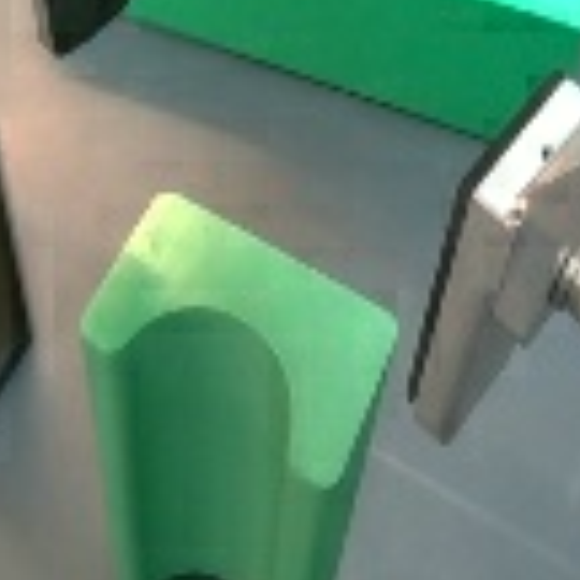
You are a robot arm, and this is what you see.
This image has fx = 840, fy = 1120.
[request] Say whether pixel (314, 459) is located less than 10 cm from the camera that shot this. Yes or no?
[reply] no
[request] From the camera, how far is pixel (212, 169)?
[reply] 33.4 cm
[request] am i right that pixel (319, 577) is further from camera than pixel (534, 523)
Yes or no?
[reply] no
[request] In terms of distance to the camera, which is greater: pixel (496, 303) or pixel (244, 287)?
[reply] pixel (244, 287)
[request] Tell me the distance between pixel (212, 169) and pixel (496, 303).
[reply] 22.8 cm
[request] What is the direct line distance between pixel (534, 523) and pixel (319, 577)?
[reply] 10.6 cm
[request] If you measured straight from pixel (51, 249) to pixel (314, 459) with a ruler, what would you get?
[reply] 17.8 cm
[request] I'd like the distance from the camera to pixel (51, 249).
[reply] 30.8 cm
